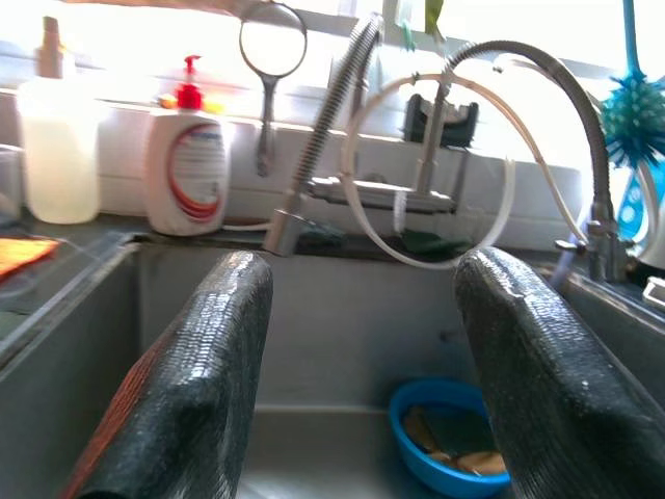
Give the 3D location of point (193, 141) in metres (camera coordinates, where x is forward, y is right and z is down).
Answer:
(0.431, -0.149, -0.111)

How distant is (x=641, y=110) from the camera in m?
0.367

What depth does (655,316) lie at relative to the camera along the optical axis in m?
0.412

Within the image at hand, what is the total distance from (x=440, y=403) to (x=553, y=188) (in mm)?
306

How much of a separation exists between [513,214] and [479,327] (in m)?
0.525

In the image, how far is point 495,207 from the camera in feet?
1.796

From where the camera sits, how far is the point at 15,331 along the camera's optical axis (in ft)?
0.835

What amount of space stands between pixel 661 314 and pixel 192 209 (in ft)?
1.633

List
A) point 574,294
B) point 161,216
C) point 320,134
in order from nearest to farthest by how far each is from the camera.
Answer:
point 320,134, point 161,216, point 574,294

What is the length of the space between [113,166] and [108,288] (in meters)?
0.185

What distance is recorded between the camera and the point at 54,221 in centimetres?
44.2

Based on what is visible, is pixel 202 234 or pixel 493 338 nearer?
pixel 493 338

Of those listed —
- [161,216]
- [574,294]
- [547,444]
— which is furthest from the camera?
[574,294]

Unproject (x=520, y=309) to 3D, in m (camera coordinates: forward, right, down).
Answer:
(0.072, 0.032, 0.011)

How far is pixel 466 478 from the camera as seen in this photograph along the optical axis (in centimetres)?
42.3

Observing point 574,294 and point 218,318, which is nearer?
point 218,318

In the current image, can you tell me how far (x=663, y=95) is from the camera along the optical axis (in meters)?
0.372

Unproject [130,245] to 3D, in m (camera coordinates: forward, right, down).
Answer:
(0.424, -0.213, -0.002)

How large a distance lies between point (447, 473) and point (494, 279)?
1.367ft

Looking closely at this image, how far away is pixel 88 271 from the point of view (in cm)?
34.8

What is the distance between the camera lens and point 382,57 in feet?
1.489

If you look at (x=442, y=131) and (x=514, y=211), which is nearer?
(x=442, y=131)
